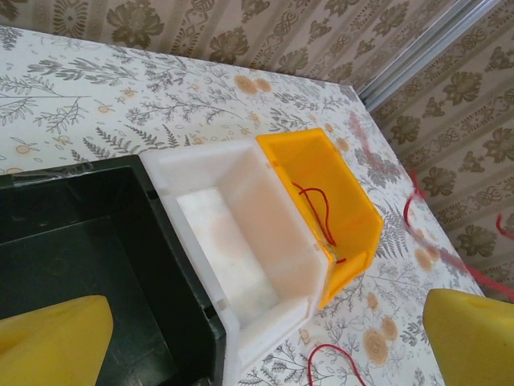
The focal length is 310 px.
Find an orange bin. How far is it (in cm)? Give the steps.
Location: (353, 193)
Opposite edges: (301, 131), (356, 276)
Size in pixels = √((356 - 301)² + (276 - 131)²) = 155 px
Real size ≈ 17.8 cm
Distance from the camera = focal length × real size / size in pixels = 310 × 17.8 / 155 = 35.6 cm
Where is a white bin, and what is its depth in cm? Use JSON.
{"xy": [240, 234], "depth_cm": 33.8}
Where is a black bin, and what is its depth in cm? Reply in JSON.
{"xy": [79, 242], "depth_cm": 24.7}
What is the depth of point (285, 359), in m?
0.298
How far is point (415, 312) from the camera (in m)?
0.441
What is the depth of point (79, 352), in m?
0.080
